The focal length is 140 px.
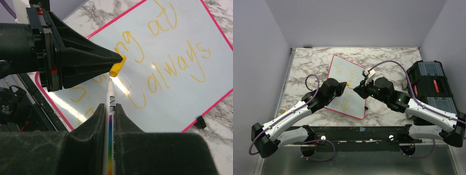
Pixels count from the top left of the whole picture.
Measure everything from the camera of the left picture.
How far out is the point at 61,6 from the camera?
1.977 ft

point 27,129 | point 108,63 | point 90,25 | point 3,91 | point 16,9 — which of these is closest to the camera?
point 108,63

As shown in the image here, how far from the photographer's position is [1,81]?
1.782 ft

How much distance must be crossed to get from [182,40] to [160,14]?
79 millimetres

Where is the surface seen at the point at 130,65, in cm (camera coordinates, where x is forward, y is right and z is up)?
(31.2, 2.7, 5.0)

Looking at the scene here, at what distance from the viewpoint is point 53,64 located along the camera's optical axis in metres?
0.153

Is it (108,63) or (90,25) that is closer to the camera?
(108,63)

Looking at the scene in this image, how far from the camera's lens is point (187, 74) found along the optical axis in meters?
0.330

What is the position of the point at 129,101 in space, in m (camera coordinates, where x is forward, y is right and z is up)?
(0.310, 0.027, -0.029)

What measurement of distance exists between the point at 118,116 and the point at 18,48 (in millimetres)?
126

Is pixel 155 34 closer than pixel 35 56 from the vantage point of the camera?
No

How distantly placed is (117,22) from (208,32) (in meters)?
0.222

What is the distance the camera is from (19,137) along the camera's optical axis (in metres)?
0.034

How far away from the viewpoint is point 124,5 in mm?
559

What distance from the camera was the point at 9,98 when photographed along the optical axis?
0.369 m

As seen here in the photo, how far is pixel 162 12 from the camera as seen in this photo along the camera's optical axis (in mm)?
324

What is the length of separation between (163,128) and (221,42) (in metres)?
0.254

